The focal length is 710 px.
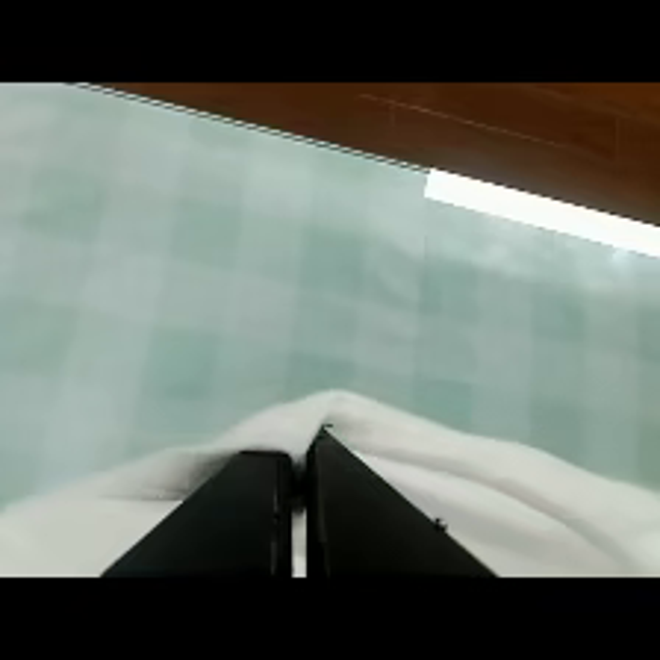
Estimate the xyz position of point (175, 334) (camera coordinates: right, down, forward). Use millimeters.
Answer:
(-71, -4, 380)

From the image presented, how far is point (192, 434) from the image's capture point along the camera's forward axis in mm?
369

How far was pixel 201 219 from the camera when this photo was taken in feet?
1.318

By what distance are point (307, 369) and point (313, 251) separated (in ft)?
0.234

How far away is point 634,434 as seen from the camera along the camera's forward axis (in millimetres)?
439

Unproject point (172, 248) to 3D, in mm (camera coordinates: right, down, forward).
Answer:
(-75, -51, 393)

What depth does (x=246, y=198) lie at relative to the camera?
0.413 m

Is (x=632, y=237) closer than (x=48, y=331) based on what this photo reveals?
No

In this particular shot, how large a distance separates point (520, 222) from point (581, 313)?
2.78 inches

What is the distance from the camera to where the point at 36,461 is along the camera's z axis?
0.346 metres

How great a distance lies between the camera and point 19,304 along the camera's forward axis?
36.3cm

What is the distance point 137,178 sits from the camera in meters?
0.398

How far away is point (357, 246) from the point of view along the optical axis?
0.424m

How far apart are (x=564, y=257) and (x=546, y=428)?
115 mm

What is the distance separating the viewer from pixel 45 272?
0.371 meters

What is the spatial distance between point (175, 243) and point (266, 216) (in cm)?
5.7

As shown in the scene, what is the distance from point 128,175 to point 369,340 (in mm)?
166

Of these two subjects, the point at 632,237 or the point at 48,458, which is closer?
the point at 48,458

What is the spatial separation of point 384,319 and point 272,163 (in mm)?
115

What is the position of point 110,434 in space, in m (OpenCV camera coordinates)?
(-0.100, 0.047, 0.358)
